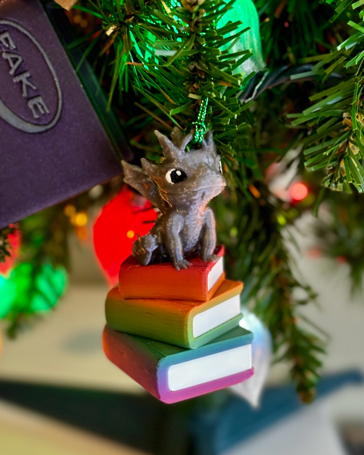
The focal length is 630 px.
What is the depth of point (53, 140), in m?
0.239
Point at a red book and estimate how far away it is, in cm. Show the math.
Location: (171, 279)
Endpoints: (118, 282), (224, 276)
Size in pixels = √((224 − 118)² + (282 − 276)²) = 106 px
Actual size ≈ 3.7 cm
Distance from the camera = focal length × actual size ÷ size in pixels = 630 × 3.7 ÷ 106 = 22.0 cm
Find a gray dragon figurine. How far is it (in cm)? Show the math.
Location: (179, 199)
Endpoints: (176, 269), (184, 135)
Size in pixels = √((184 − 176)² + (269 − 135)²) = 134 px
Actual size ≈ 4.6 cm
Distance from the camera = focal length × actual size ÷ size in pixels = 630 × 4.6 ÷ 134 = 21.6 cm
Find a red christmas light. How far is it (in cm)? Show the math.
Location: (120, 229)
Endpoints: (103, 269), (137, 194)
Size in pixels = √((137 − 103)² + (269 − 194)²) = 82 px
Actual size ≈ 3.6 cm
Distance from the camera = focal length × actual size ÷ size in pixels = 630 × 3.6 ÷ 82 = 27.7 cm
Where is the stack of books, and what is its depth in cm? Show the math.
Location: (178, 328)
Endpoints: (113, 289), (250, 375)
Size in pixels = √((250 − 113)² + (375 − 289)²) = 162 px
Actual size ≈ 5.7 cm
Distance from the camera = focal length × actual size ÷ size in pixels = 630 × 5.7 ÷ 162 = 22.2 cm
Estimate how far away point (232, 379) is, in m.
0.231
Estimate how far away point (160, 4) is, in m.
0.190
